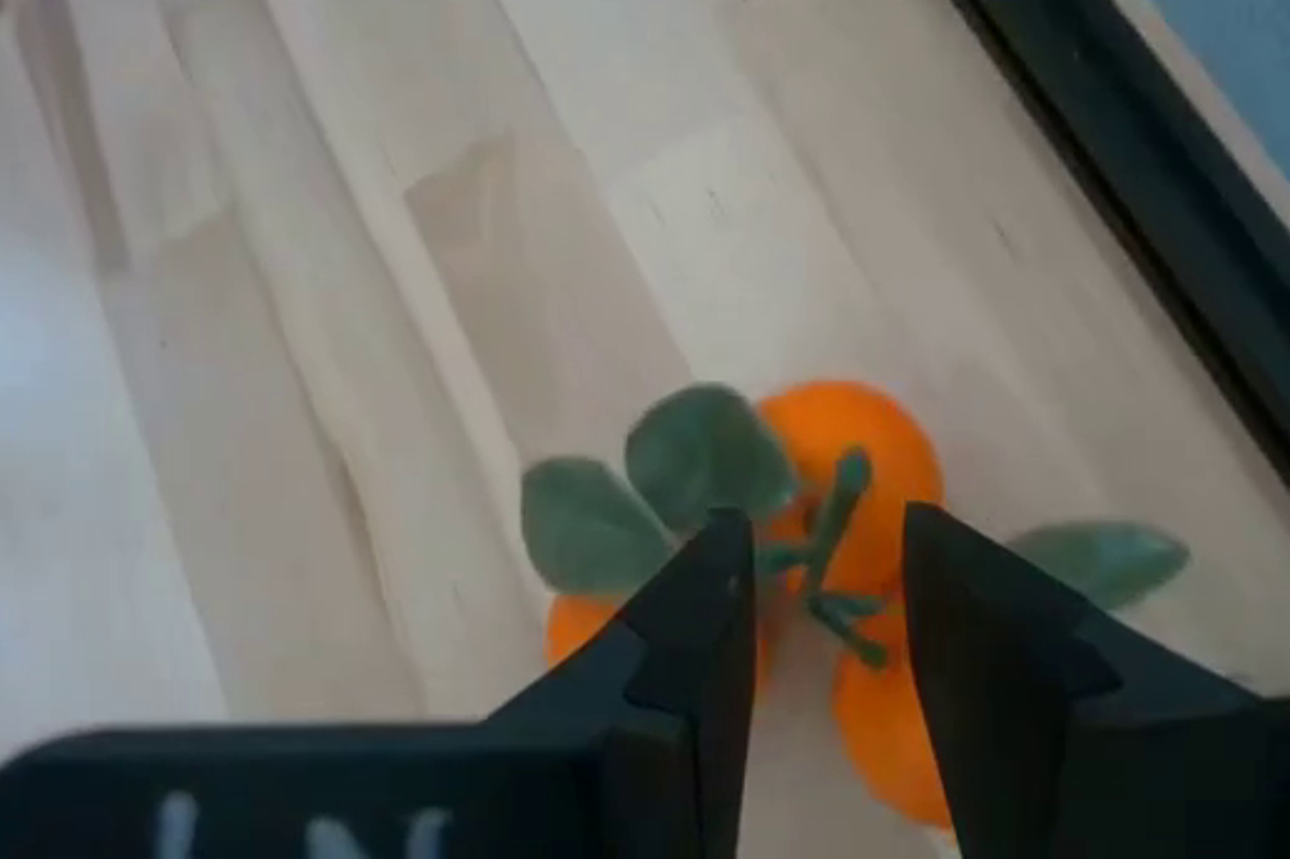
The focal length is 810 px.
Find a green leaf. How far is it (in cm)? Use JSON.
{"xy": [593, 536], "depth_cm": 14.6}
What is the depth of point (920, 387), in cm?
18.1
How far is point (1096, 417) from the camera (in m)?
0.172
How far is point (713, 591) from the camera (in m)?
0.079
